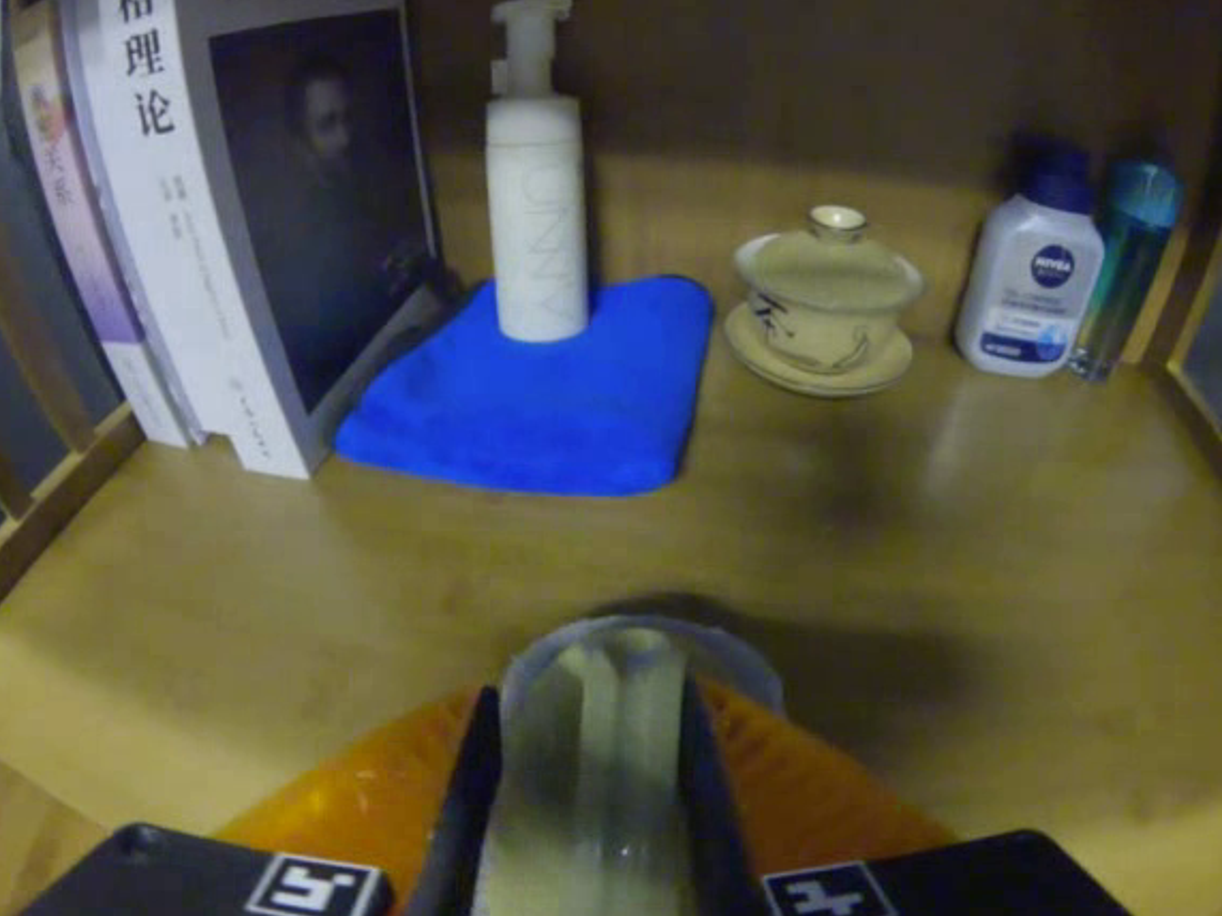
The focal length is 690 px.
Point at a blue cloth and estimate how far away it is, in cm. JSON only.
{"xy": [493, 414], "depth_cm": 25.8}
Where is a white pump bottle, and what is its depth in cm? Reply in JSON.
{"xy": [531, 114], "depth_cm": 26.0}
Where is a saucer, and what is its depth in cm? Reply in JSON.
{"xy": [893, 349], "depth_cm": 29.4}
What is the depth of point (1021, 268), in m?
0.27
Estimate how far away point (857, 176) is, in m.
0.29
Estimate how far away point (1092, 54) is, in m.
0.21
